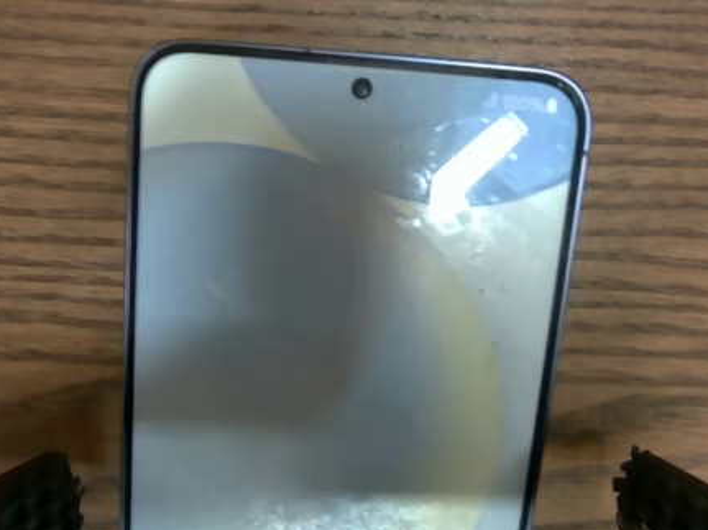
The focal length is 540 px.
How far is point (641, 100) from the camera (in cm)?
9.5
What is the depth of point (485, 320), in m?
0.096
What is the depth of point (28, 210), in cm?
9.7
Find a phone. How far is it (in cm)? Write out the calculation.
Location: (357, 181)
Edges: (126, 314), (558, 328)
Size in the image = sqrt((558 - 126)^2 + (328 - 314)^2) = 432 px
True size ≈ 7.9 cm
Distance from the camera = focal length * true size / size in the image = 540 * 7.9 / 432 = 9.9 cm
